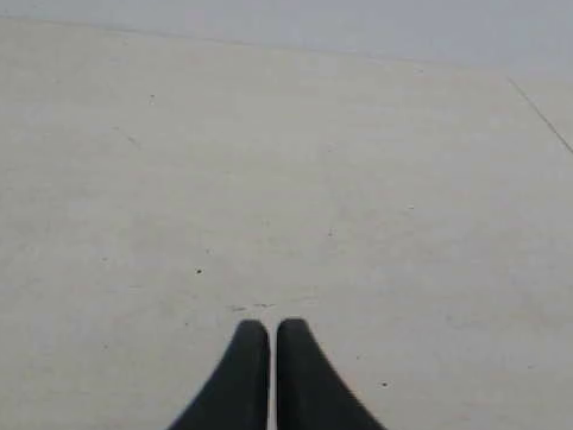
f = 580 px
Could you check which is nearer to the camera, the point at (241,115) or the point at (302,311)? The point at (302,311).
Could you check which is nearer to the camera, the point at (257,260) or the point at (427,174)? The point at (257,260).
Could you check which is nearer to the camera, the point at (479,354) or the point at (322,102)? The point at (479,354).
